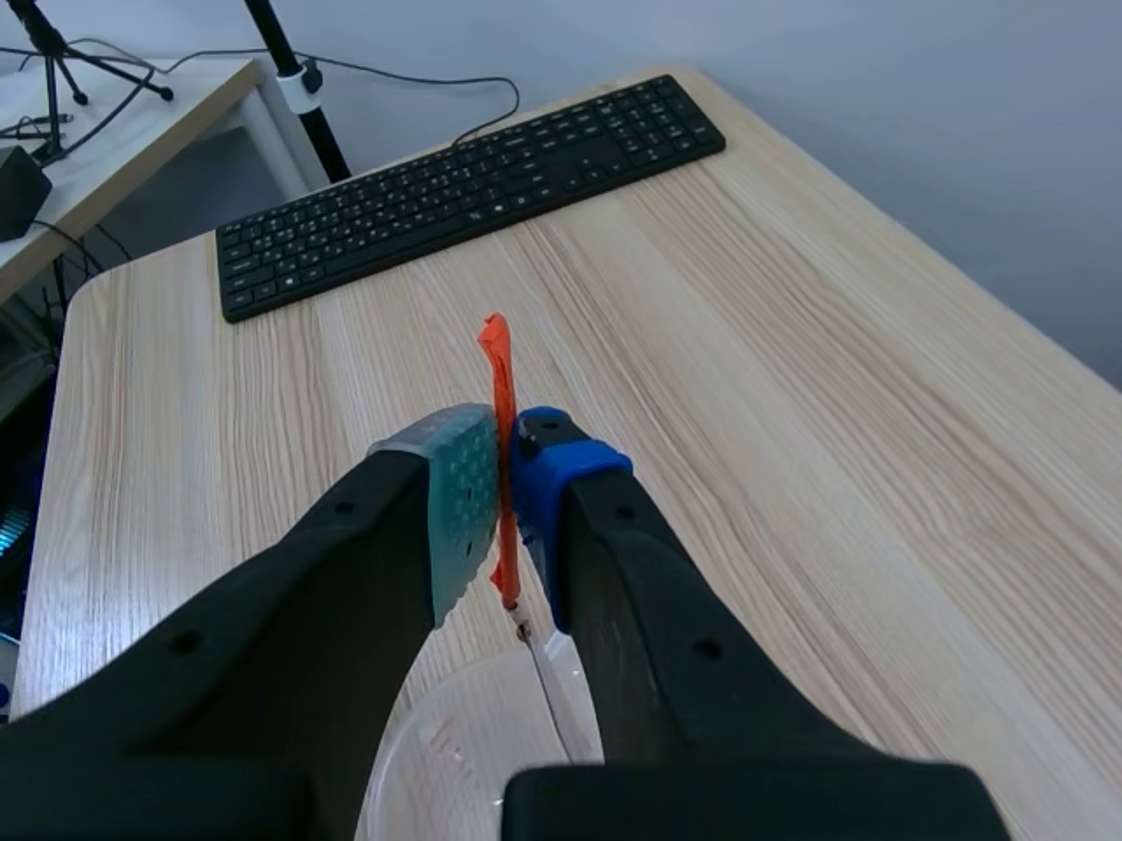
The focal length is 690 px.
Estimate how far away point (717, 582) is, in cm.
33.7
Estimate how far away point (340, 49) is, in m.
0.79
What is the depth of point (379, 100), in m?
0.83
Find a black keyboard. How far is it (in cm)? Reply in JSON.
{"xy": [465, 167], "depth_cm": 58.1}
